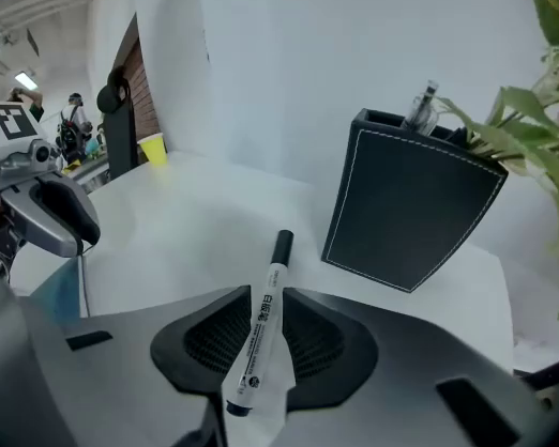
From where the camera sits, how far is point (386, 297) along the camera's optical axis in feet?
0.399

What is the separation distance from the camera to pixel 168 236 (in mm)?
179

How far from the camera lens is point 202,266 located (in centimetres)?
15.0

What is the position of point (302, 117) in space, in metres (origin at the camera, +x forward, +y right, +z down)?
(0.204, 0.035, -0.153)

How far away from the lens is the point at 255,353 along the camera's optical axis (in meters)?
0.102

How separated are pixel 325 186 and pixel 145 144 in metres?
0.439

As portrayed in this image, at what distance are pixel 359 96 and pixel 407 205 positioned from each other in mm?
155

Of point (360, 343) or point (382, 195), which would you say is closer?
point (360, 343)

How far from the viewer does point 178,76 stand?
0.803 feet

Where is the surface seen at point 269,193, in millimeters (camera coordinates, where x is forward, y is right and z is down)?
(238, -15, -46)

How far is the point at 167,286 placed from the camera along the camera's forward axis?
0.435ft

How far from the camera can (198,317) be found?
0.065m

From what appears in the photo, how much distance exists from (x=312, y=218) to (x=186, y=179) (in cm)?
25.7

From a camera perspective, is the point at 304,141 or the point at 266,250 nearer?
the point at 266,250

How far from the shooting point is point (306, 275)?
143 mm

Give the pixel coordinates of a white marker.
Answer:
(262,322)

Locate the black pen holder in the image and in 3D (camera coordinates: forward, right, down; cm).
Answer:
[410,206], at (8.1, 7.7, -0.8)

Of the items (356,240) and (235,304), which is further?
(356,240)

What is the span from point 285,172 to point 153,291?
0.257 m
